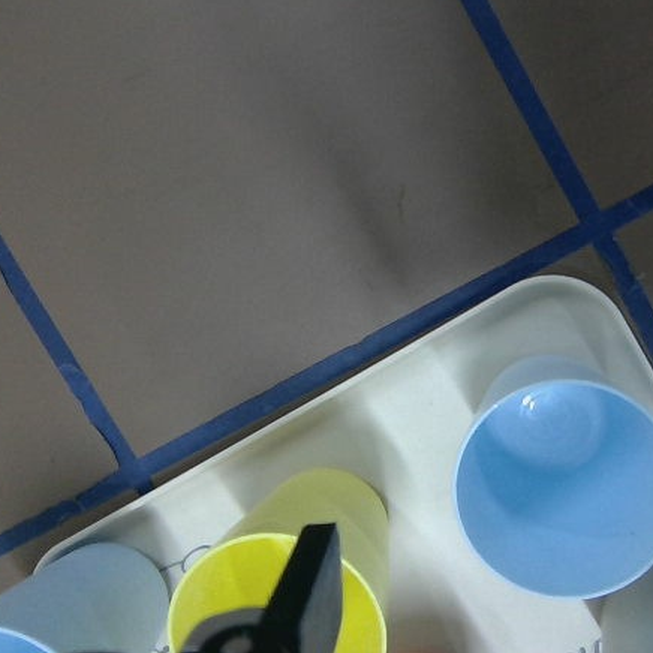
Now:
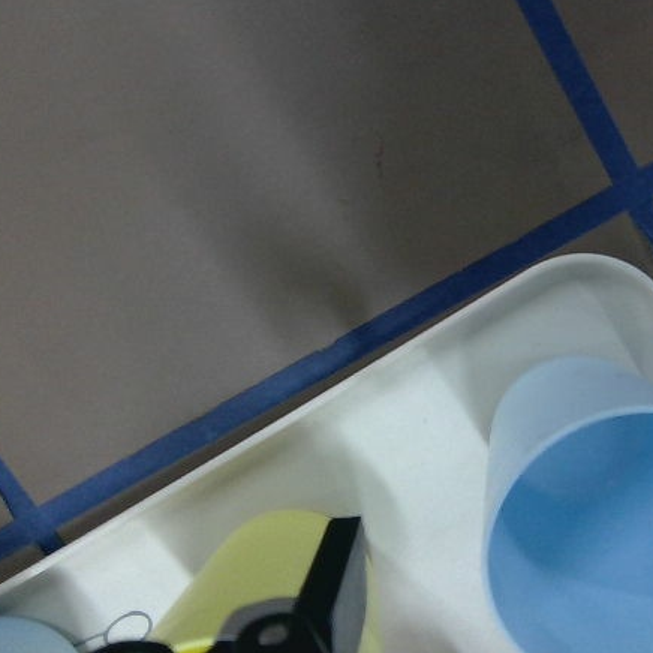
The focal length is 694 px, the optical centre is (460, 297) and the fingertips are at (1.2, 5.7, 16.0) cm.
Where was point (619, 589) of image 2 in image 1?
[574, 533]
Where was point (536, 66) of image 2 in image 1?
[520, 132]
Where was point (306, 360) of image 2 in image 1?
[342, 352]
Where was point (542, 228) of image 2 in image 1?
[524, 255]
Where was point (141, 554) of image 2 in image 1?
[212, 500]
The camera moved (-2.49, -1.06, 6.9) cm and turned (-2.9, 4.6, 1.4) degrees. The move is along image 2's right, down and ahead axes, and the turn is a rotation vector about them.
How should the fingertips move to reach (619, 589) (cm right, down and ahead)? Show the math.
Match in image 1: (574, 533)
Lens distortion: small
Corrected for the turn = (574, 533) rotated by (2.9, -4.6, -1.4) degrees = (521, 490)
Disparity in y = 490 - 589 = -99 px
Pixels from centre = 490 - 297 = 193 px
Depth = (focal length * move down - pixels from centre * move ahead) / disparity = (694 * (-1.06) - 193 * 6.9) / (-99) = (-735.64 - 1331.7) / (-99) = -2067.34 / (-99) = 20.9 cm
Right of the camera = (x - centre x) * depth / focal length = (619 - 460) * 20.9 / 694 = 4.8 cm
Down from the camera = (y - centre y) * depth / focal length = (589 - 297) * 20.9 / 694 = 8.8 cm
Offset = (right, down, depth) - fingertips = (4.8, 8.8, 20.9) - (1.2, 5.7, 16.0) = (3.6, 3.1, 4.9) cm
Between the fingers? no
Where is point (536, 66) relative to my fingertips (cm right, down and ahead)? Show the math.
Match in image 1: (520, 132)
Lens distortion: small
Corrected for the turn = (520, 132) rotated by (2.9, -4.6, -1.4) degrees = (460, 94)
Disparity in x = 460 - 536 = -76 px
Pixels from centre = 460 - 460 = 0 px
Depth = (focal length * move right - pixels from centre * move ahead) / disparity = (694 * (-2.49) - 0 * 6.9) / (-76) = (-1728.06 - 0) / (-76) = -1728.06 / (-76) = 22.7 cm
Right of the camera = (x - centre x) * depth / focal length = (536 - 460) * 22.7 / 694 = 2.5 cm
Down from the camera = (y - centre y) * depth / focal length = (66 - 297) * 22.7 / 694 = -7.6 cm
Offset = (right, down, depth) - fingertips = (2.5, -7.6, 22.7) - (1.2, 5.7, 16.0) = (1.3, -13.3, 6.7) cm
Between the fingers? no
